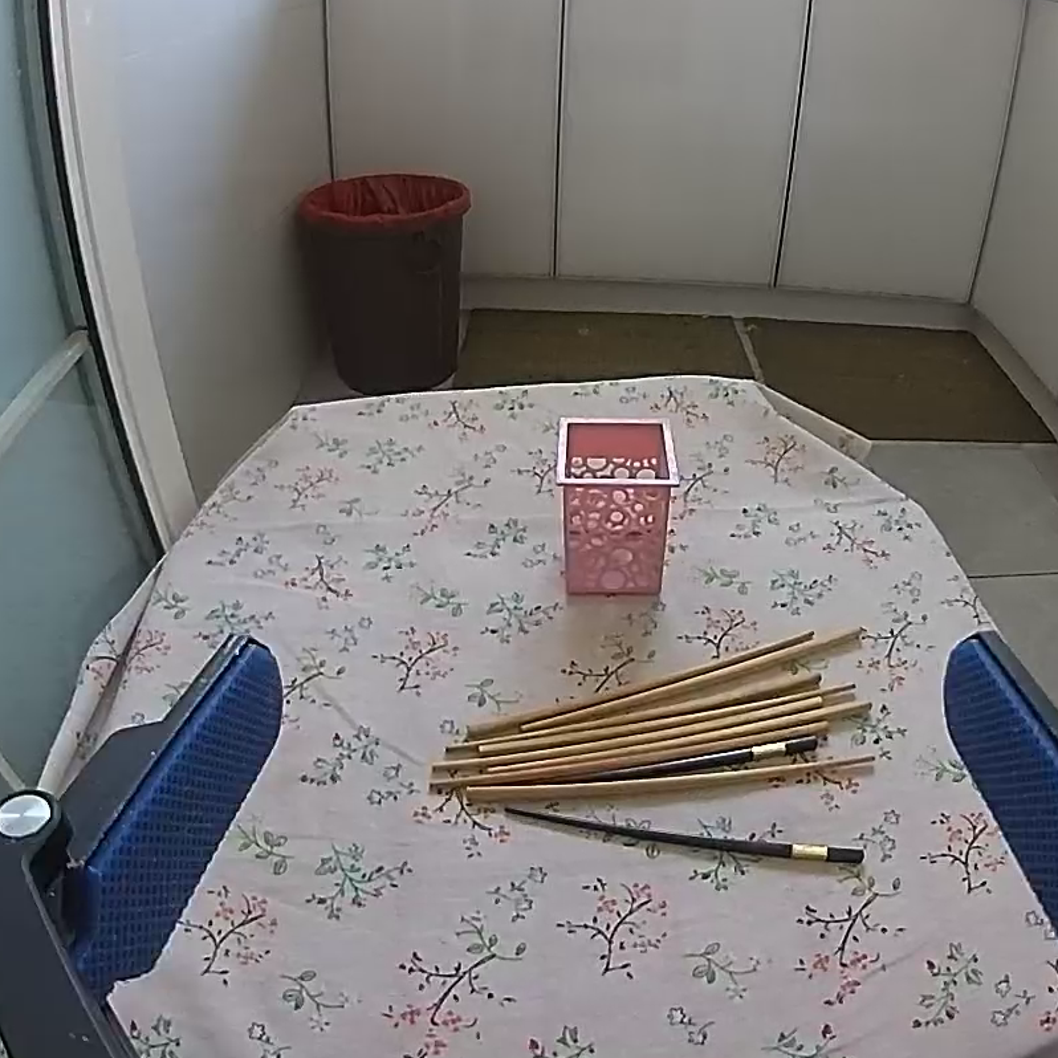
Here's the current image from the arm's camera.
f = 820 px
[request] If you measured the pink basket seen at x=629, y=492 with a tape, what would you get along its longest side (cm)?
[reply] 12.0 centimetres.
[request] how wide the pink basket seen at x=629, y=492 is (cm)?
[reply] 6.8 centimetres.
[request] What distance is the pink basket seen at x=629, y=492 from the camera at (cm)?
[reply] 51.3 centimetres.
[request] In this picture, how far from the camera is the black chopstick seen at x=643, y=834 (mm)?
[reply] 400 millimetres.
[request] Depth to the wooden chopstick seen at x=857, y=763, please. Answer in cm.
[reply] 44.5 centimetres.
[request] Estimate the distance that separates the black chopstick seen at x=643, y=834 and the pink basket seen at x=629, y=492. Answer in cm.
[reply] 21.0 centimetres.
